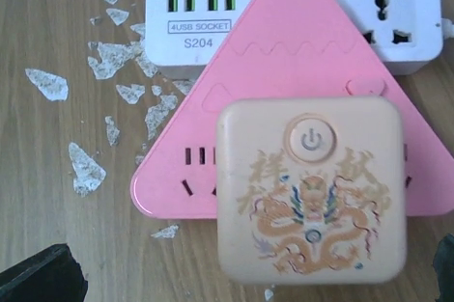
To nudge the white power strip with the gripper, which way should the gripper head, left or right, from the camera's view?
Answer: Right
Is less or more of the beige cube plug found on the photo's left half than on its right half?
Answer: Less
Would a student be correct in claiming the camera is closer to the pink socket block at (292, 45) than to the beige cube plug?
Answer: No
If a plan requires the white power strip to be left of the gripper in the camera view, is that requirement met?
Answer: No
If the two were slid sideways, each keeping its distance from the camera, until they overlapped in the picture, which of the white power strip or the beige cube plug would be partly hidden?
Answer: The white power strip
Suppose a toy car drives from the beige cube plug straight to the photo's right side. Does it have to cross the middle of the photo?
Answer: No
